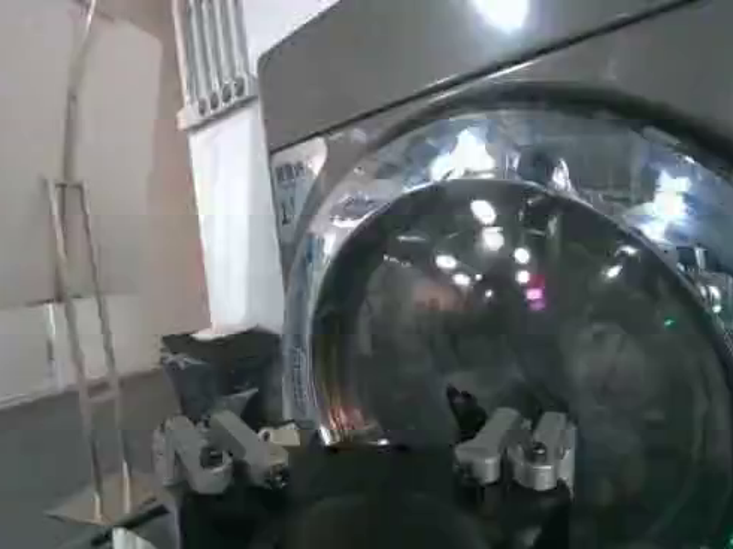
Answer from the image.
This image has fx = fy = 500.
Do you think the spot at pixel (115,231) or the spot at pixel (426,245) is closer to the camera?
spot at pixel (426,245)
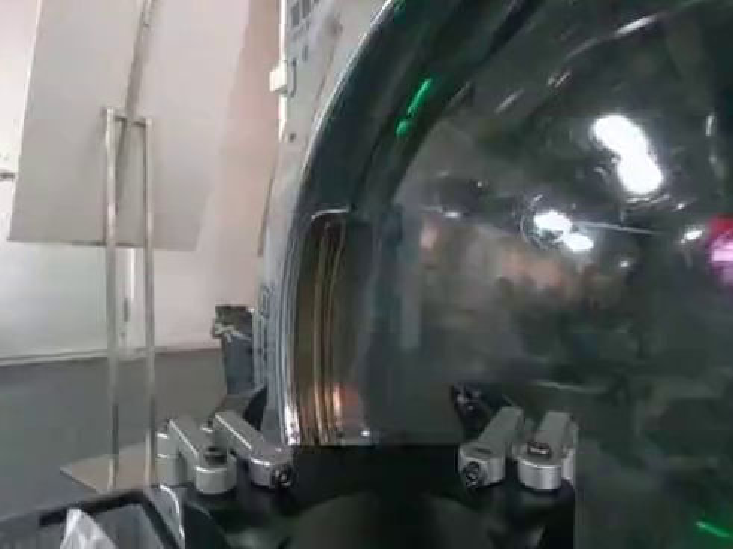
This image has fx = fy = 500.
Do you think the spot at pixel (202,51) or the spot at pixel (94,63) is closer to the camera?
spot at pixel (94,63)
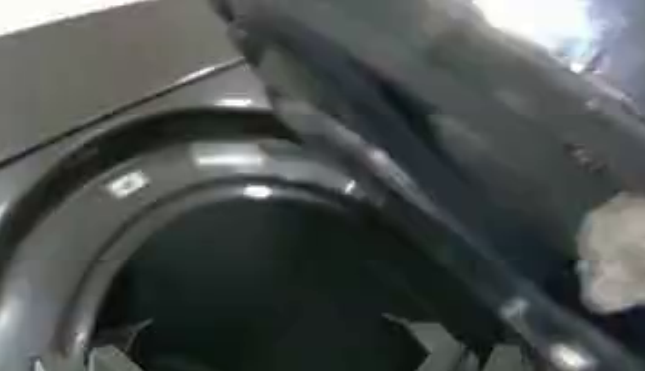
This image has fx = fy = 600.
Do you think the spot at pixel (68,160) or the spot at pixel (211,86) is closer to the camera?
spot at pixel (68,160)
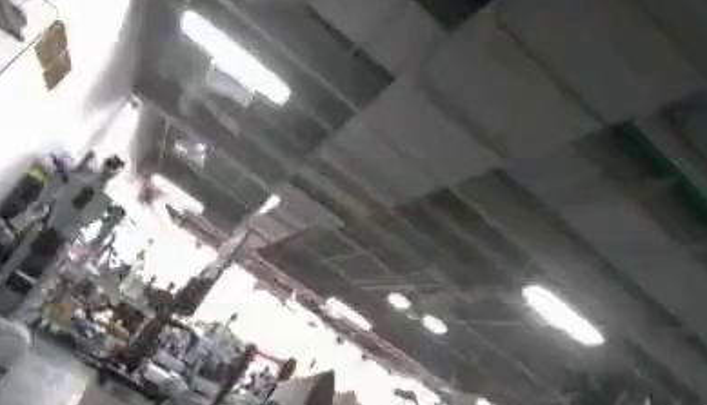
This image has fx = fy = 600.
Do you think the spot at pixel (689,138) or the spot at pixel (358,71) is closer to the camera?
spot at pixel (689,138)
